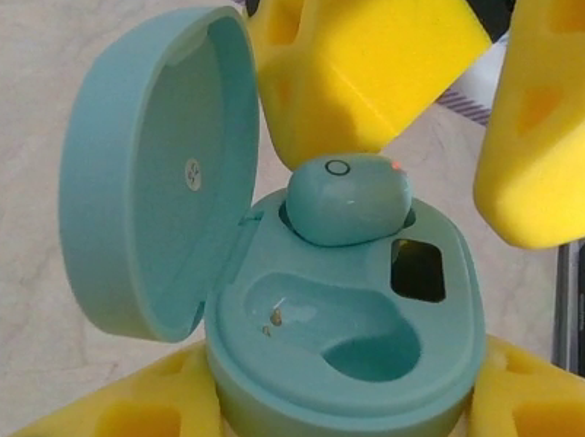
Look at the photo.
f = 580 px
Which side edge, right or left, would the lid leave the frame through if it took the longest horizontal path out?
=> right
Which way should I push the lid to get it farther from the earbud located at (346, 198): left or right, from the camera's view?
=> left
